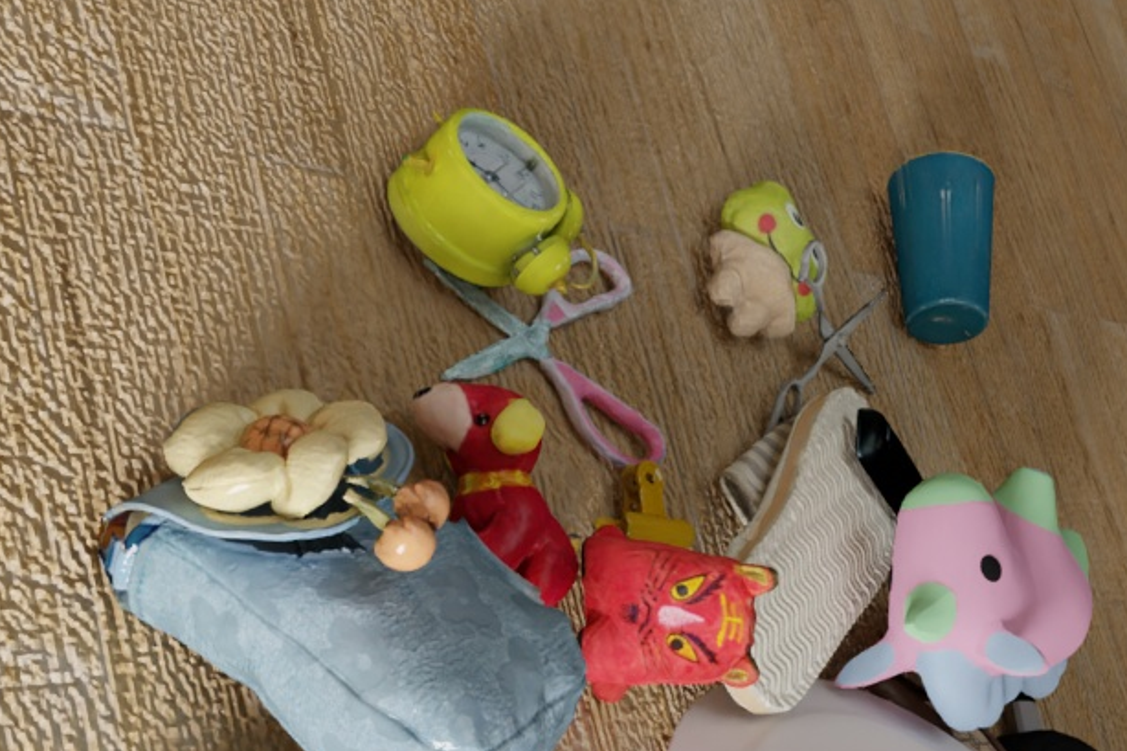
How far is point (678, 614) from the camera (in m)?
0.777
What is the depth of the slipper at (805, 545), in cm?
95.3
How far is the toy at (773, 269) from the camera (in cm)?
104.7
